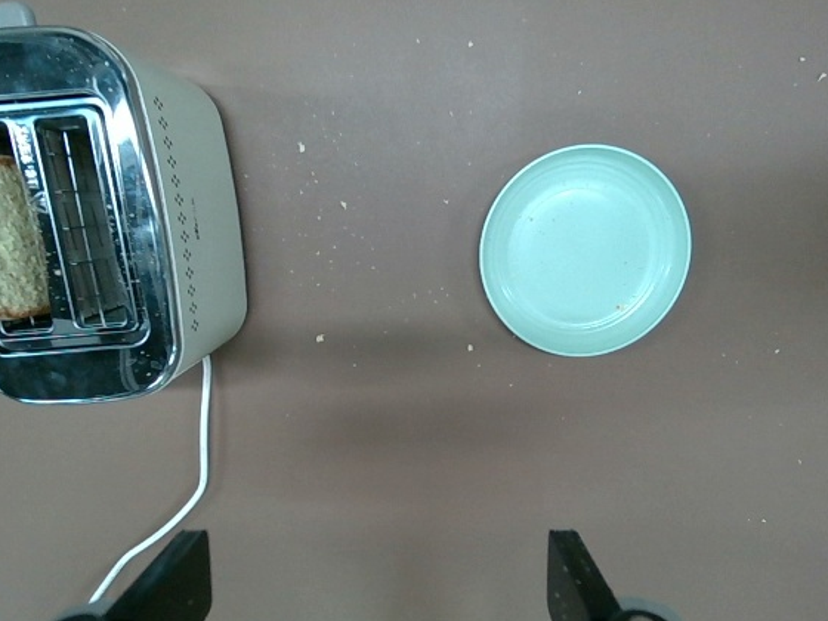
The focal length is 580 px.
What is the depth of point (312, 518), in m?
0.623
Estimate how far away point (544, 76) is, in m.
0.524
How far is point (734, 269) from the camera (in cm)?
56.1
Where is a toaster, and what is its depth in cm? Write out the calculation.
Location: (114, 142)
Edges: (68, 29), (118, 398)
Span in pixels = sqrt((118 - 68)^2 + (398 - 29)^2) = 372 px
True span: about 24.1 cm
Depth = focal length * true span / span in pixels = 580 * 24.1 / 372 = 37.6 cm
